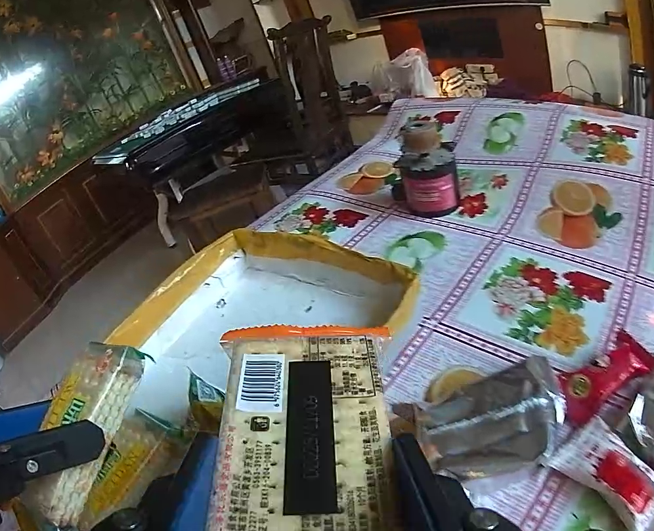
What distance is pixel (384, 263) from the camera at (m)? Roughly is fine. Approx. 0.28 m
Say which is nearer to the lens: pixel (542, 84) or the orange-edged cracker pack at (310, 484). The orange-edged cracker pack at (310, 484)
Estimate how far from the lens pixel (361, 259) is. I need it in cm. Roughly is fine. Approx. 30 cm
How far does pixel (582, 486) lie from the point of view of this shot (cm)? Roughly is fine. Approx. 15 cm
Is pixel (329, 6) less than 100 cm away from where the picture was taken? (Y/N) N
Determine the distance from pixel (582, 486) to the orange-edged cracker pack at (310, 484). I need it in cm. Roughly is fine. Approx. 15 cm
